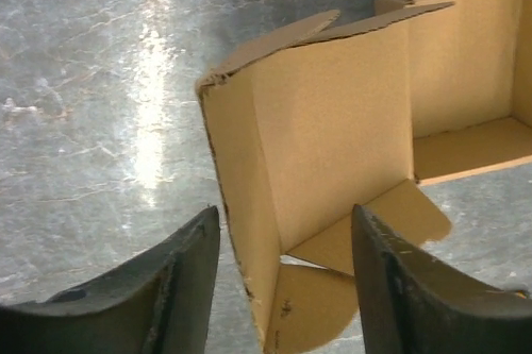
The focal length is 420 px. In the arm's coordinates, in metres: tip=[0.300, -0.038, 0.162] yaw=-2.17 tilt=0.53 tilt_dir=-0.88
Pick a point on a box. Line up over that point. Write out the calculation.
Box: pixel (488, 59)
Where the gripper would land: (271, 177)
Error right in the picture ~ 0.169 m
Error up in the picture ~ 0.037 m
Picture right, in the arm's axes = (cos(yaw), sin(yaw)) = (cos(-2.17), sin(-2.17)) = (-0.564, -0.826)
Picture up, in the arm's axes = (-sin(yaw), cos(yaw)) = (0.826, -0.564)
Move = error right * picture right + error up * picture up = 0.169 * (-0.564, -0.826) + 0.037 * (0.826, -0.564) = (-0.065, -0.160) m
Goal = tip + move = (0.300, -0.038) + (-0.065, -0.160) = (0.235, -0.198) m
Length of the move = sqrt((-0.065)**2 + (-0.160)**2) = 0.173 m
Lined up already (within 0.02 m)? 0.173 >= 0.02, so no
